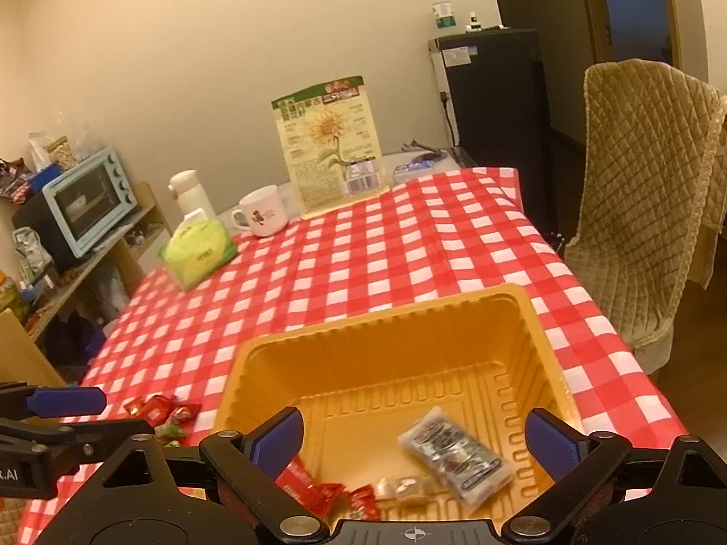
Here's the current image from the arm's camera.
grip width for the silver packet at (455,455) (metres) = 0.041
